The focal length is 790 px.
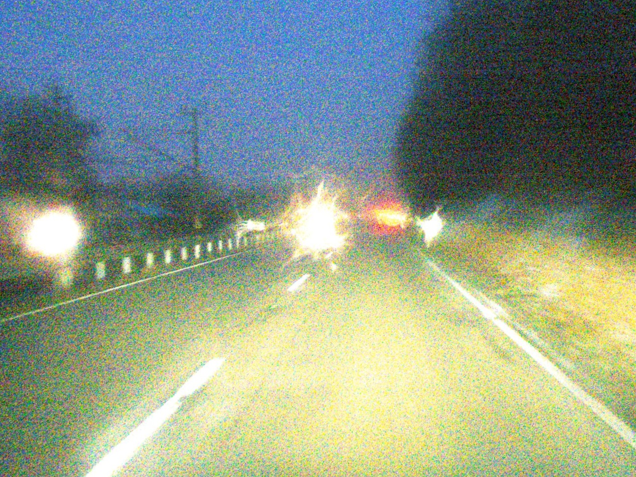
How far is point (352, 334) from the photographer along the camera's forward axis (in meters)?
10.3

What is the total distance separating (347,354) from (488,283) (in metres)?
7.74

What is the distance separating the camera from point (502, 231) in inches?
1017

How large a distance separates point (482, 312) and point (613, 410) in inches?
258

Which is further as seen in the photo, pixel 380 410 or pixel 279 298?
pixel 279 298

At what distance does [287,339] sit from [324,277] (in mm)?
9363

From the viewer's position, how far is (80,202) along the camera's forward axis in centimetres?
1651

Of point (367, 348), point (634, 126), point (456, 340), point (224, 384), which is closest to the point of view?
point (224, 384)

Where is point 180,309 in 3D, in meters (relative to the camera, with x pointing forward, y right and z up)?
(12.81, -2.17, -1.07)

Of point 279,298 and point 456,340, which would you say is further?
point 279,298

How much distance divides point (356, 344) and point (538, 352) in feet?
6.93

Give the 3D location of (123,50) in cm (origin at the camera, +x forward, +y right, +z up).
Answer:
(1638, -394, 364)

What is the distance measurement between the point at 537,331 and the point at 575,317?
87cm

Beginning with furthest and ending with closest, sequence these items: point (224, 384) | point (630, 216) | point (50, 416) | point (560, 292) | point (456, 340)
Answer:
point (630, 216) → point (560, 292) → point (456, 340) → point (224, 384) → point (50, 416)

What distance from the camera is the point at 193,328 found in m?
10.7

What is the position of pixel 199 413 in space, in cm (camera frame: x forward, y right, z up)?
(634, -92, -130)

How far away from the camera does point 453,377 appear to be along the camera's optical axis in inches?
298

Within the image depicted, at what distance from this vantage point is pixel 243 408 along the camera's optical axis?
6527mm

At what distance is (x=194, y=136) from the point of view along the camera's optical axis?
39583mm

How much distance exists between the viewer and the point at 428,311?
41.9ft

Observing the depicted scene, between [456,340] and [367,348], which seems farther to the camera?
[456,340]

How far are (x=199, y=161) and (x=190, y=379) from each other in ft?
107

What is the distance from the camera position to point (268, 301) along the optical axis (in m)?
14.3
